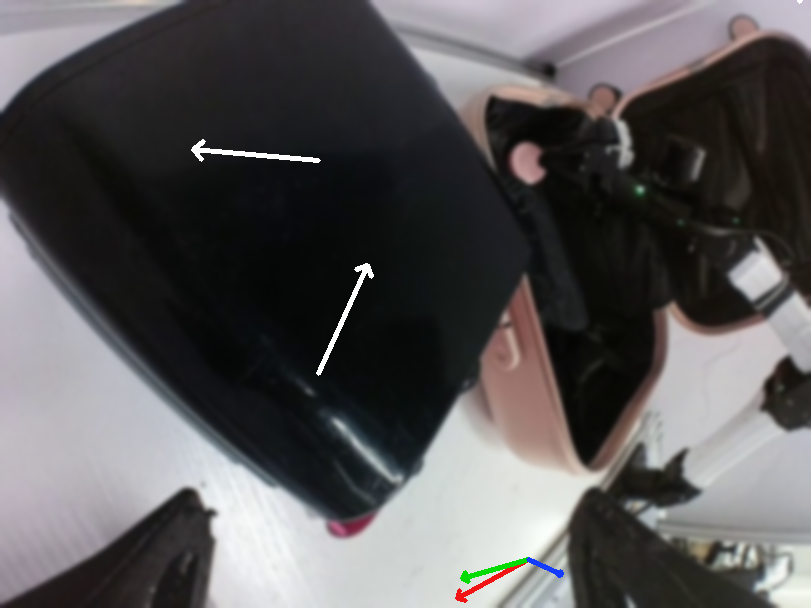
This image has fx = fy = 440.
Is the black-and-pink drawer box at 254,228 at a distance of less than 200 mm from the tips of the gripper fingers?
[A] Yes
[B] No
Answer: A
